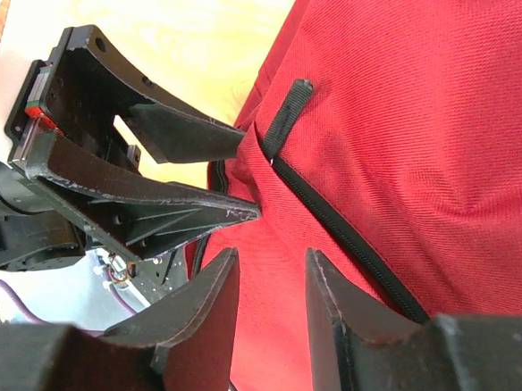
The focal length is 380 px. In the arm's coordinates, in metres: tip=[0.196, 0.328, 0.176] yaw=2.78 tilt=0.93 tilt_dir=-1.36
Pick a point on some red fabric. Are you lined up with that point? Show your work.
Red fabric: pixel (471, 142)
Where the gripper would land, going straight down: (331, 233)
Gap right in the picture ~ 0.066 m
Gap up in the picture ~ 0.044 m
Picture right, in the arm's axes = (cos(yaw), sin(yaw)) = (cos(2.78), sin(2.78)) = (-0.935, 0.354)
Picture up, in the arm's axes = (-sin(yaw), cos(yaw)) = (-0.354, -0.935)
Move = gap right * picture right + gap up * picture up = 0.066 * (-0.935, 0.354) + 0.044 * (-0.354, -0.935) = (-0.077, -0.018) m
New position = tip + move = (0.196, 0.328) + (-0.077, -0.018) = (0.119, 0.310) m
Length of the move = sqrt((-0.077)**2 + (-0.018)**2) = 0.079 m
Lined up (within 0.02 m)? 0.079 >= 0.02, so no
